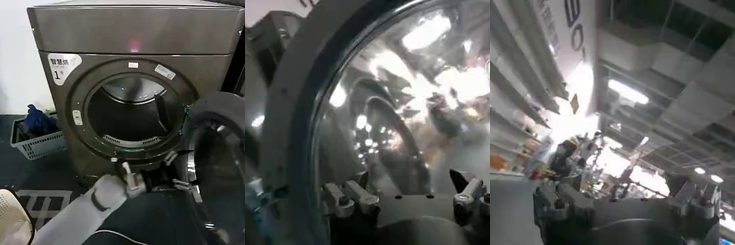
1. Would the spot at (248, 86) be more than 20 cm from the camera in this shot?
A. Yes
B. No
A
2. Camera-to-spot at (269, 29) range?
A. 83 cm
B. 56 cm
C. 181 cm
D. 123 cm
B
3. Which of these is closer to the viewer: the spot at (248, 61) or the spot at (260, 21)?
A. the spot at (248, 61)
B. the spot at (260, 21)
A
4. What's the z-distance of the spot at (305, 26) from the camera?
A. 8 cm
B. 16 cm
B
